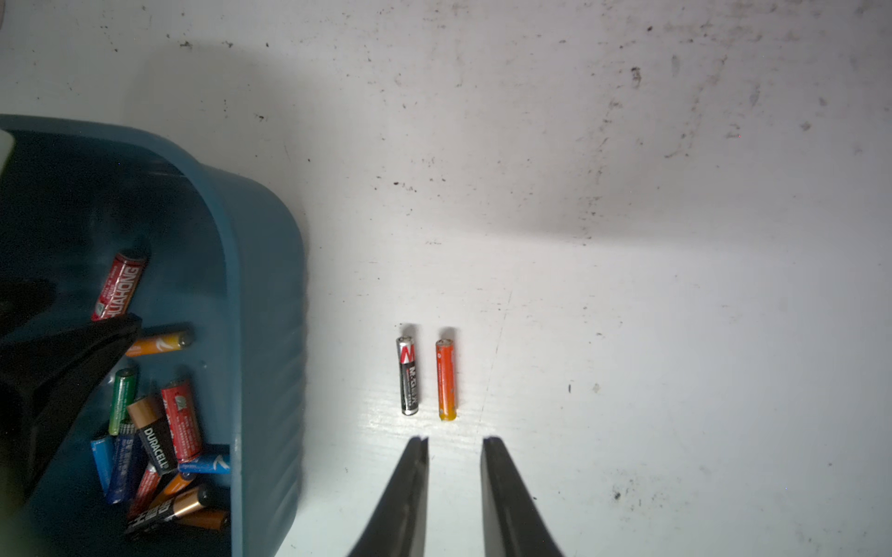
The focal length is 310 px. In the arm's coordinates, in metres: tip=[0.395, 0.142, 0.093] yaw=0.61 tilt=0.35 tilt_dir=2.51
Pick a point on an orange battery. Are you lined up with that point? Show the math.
Orange battery: pixel (444, 345)
Where the gripper would land: (465, 351)
Offset right in the image ≈ -0.011 m
Offset up in the image ≈ 0.005 m
Image right, in the arm's axes = (cos(yaw), sin(yaw)) = (cos(0.61), sin(0.61)) = (0.820, 0.573)
Image up, in the arm's axes = (-sin(yaw), cos(yaw)) = (-0.573, 0.820)
Move = offset right · image right + offset up · image up = -0.011 · (0.820, 0.573) + 0.005 · (-0.573, 0.820) = (-0.012, -0.002) m
Goal = tip + move = (0.395, 0.142) + (-0.012, -0.002) = (0.383, 0.140) m
Distance to move = √((-0.012)² + (-0.002)²) = 0.012 m
Lined up (within 0.02 m)? 0.012 < 0.02, so yes
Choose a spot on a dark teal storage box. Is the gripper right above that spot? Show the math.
Dark teal storage box: pixel (100, 188)
Where the gripper would land: (465, 351)
Offset right in the image ≈ -0.221 m
Offset up in the image ≈ 0.086 m
Image right, in the arm's axes = (cos(yaw), sin(yaw)) = (cos(0.61), sin(0.61)) = (0.820, 0.573)
Image up, in the arm's axes = (-sin(yaw), cos(yaw)) = (-0.573, 0.820)
Move = offset right · image right + offset up · image up = -0.221 · (0.820, 0.573) + 0.086 · (-0.573, 0.820) = (-0.230, -0.056) m
Goal = tip + move = (0.395, 0.142) + (-0.230, -0.056) = (0.165, 0.086) m
Distance to move = √((-0.230)² + (-0.056)²) = 0.237 m
Lined up (within 0.02 m)? 0.237 ≥ 0.02, so no
